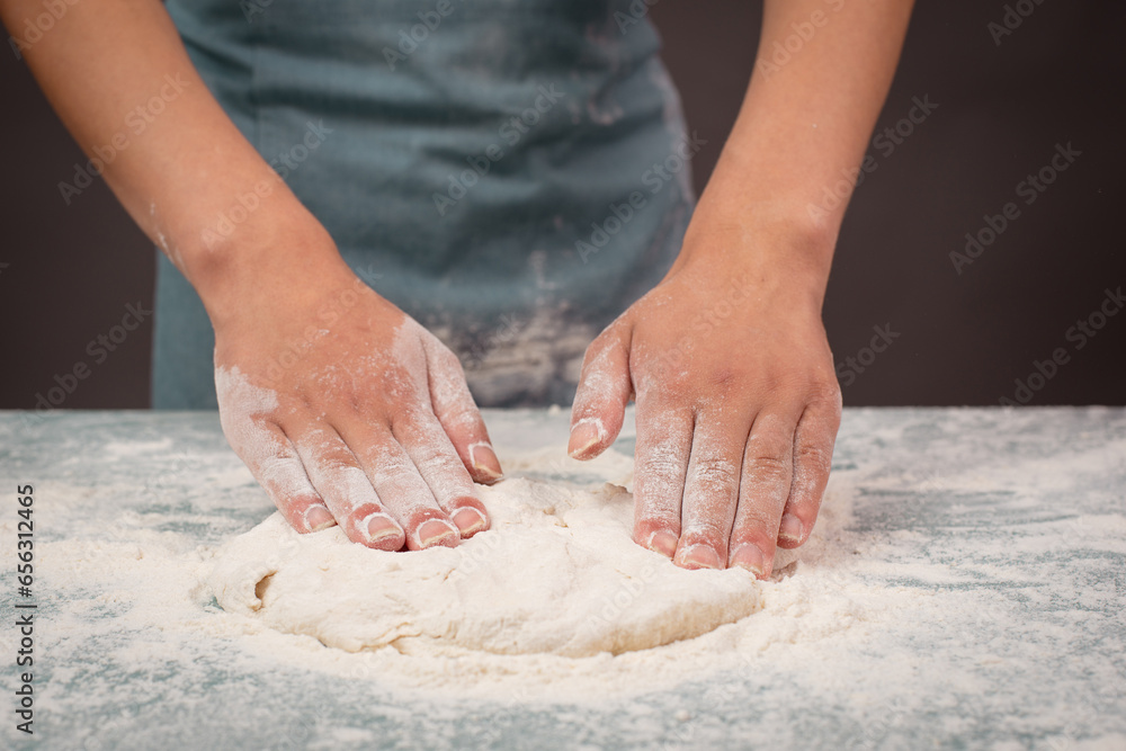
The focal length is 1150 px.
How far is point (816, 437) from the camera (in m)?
0.657
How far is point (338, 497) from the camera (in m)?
0.633
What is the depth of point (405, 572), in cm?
57.8
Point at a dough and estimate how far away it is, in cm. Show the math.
Location: (484, 582)
Edge pixels: (214, 582), (754, 582)
Size in pixels = 754 - 214 = 540 px
Actual size ≈ 27.0 cm
Depth = focal length × actual size / size in pixels = 1150 × 27.0 / 540 = 57.5 cm
